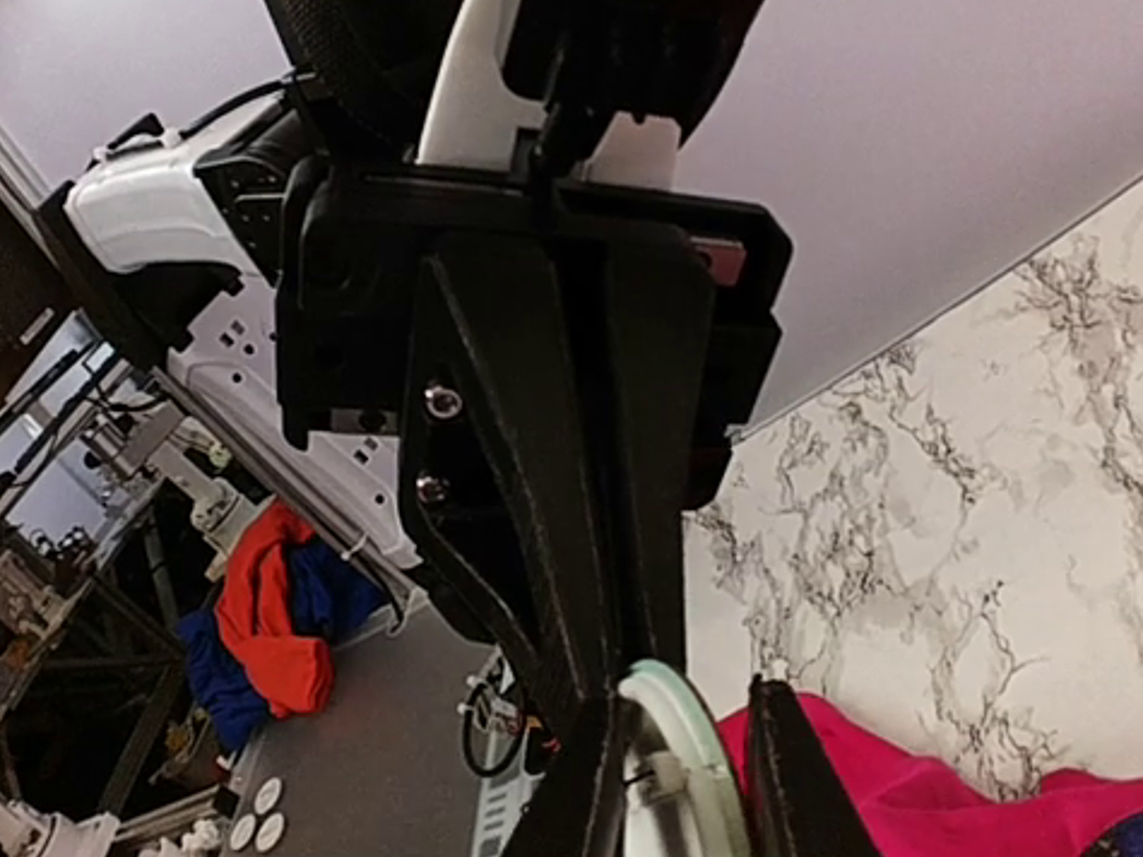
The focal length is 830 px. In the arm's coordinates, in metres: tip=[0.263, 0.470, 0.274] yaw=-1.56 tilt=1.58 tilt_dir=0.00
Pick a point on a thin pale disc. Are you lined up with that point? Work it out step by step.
Thin pale disc: pixel (682, 769)
Where the gripper would land if lowered vertically: (675, 727)
Offset right in the picture ~ 0.004 m
Offset up in the picture ~ -0.010 m
Picture right, in the arm's axes = (cos(yaw), sin(yaw)) = (cos(-1.56), sin(-1.56)) = (0.011, -1.000)
Picture up, in the arm's axes = (-sin(yaw), cos(yaw)) = (1.000, 0.011)
Move = offset right * picture right + offset up * picture up = 0.004 * (0.011, -1.000) + (-0.010) * (1.000, 0.011) = (-0.010, -0.004) m
New position = tip + move = (0.263, 0.470) + (-0.010, -0.004) = (0.253, 0.466) m
Length of the move = sqrt((-0.010)**2 + (-0.004)**2) = 0.011 m
Lined up (within 0.02 m)? 0.011 < 0.02, so yes
